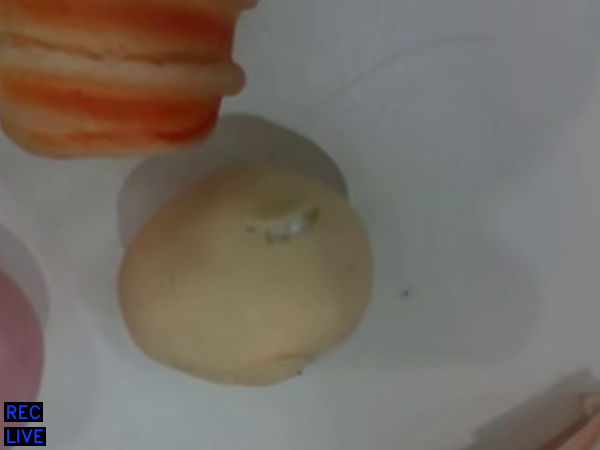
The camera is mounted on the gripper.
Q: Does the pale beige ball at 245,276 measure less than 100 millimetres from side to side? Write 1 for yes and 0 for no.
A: 1
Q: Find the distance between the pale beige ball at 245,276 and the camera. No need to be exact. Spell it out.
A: one hundred seventy-eight millimetres
